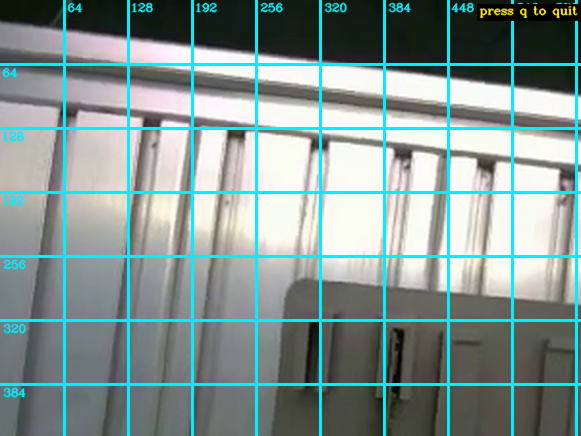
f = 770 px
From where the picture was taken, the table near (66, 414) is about 36 cm away.
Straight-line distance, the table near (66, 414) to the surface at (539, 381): 22 cm.
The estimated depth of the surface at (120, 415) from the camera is 36 cm.
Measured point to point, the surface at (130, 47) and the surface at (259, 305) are 14 cm apart.
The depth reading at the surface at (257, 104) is 38 cm.
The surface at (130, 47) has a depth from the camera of 38 cm.
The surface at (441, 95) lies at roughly 37 cm from the camera.
